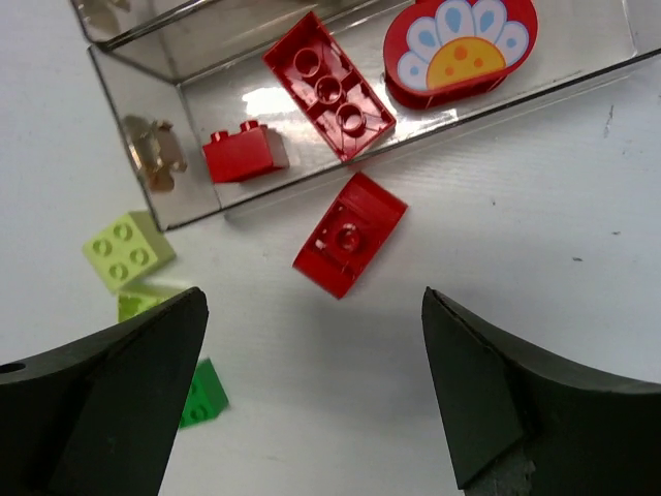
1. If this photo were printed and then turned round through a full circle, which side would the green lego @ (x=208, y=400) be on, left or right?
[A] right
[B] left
B
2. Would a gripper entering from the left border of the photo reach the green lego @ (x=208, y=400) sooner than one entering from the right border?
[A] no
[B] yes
B
